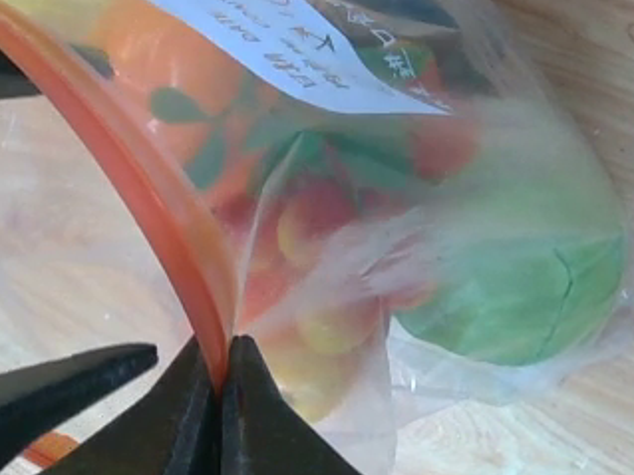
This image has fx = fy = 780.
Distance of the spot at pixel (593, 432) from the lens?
~0.329 m
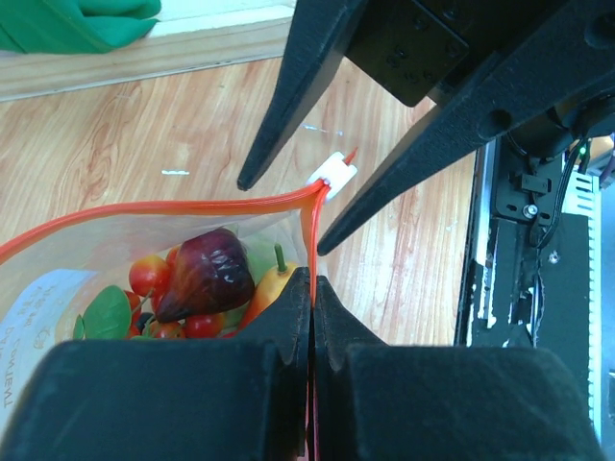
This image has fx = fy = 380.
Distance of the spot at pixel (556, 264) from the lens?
~0.367 m
